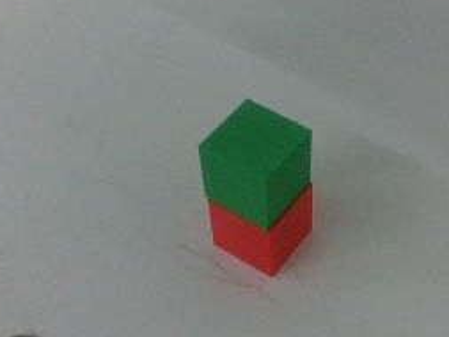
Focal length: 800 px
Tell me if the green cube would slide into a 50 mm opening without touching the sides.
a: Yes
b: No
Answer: b
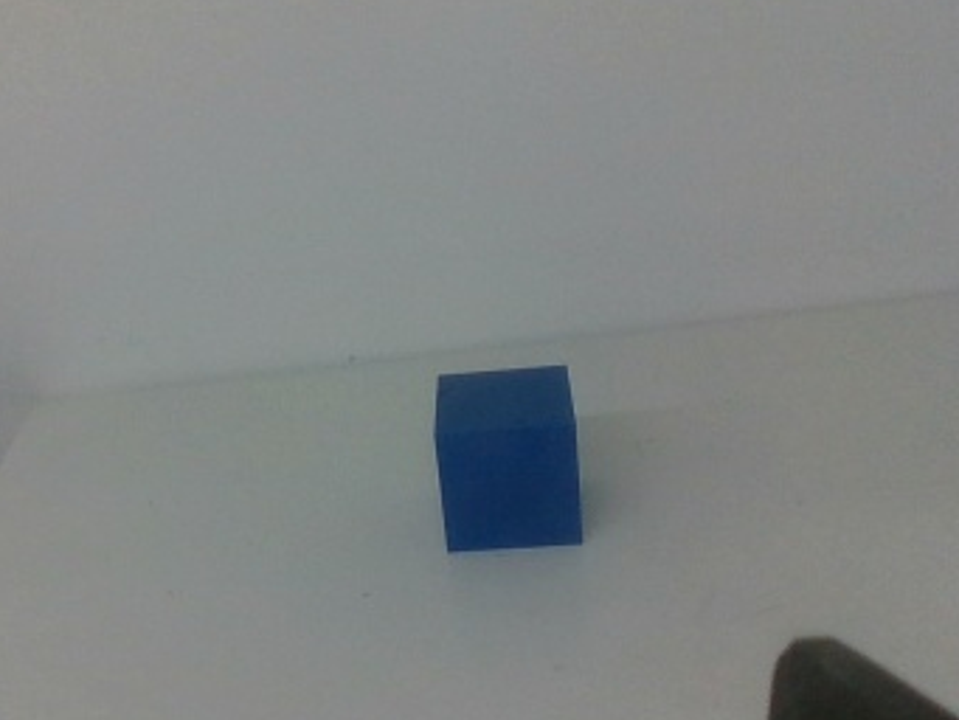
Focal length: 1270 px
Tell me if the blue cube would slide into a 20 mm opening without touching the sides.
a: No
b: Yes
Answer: a
